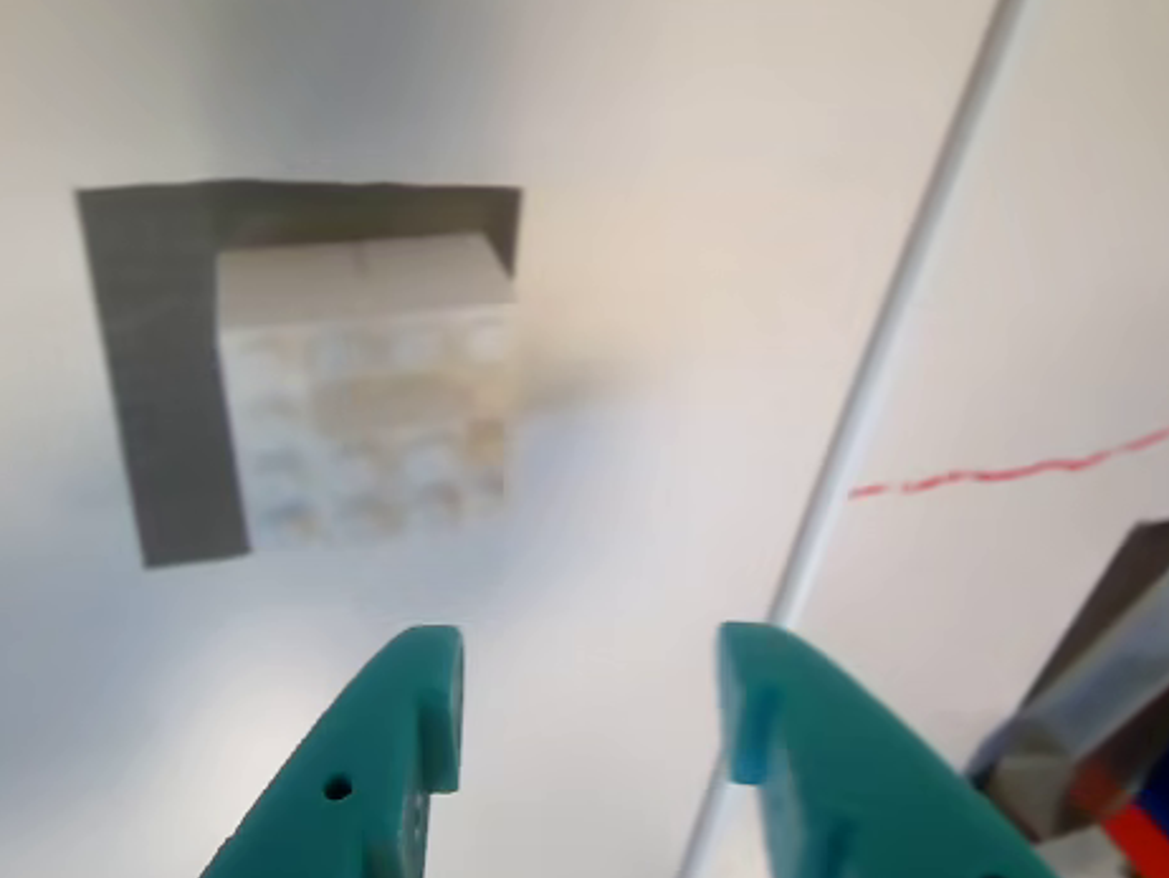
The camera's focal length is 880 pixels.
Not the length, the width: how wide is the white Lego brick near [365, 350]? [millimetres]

29 mm

